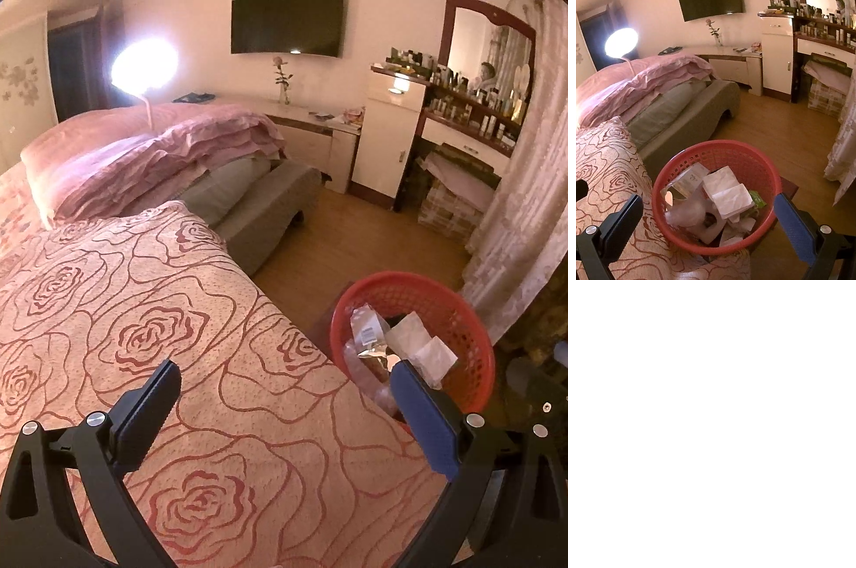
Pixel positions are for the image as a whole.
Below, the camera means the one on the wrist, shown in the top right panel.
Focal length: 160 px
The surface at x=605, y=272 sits 33 millimetres from the camera.
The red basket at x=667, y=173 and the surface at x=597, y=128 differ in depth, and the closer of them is the red basket at x=667, y=173.
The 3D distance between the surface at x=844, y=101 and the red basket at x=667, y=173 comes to 1368 millimetres.
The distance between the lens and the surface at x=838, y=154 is 595 millimetres.
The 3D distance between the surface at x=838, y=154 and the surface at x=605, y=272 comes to 828 millimetres.
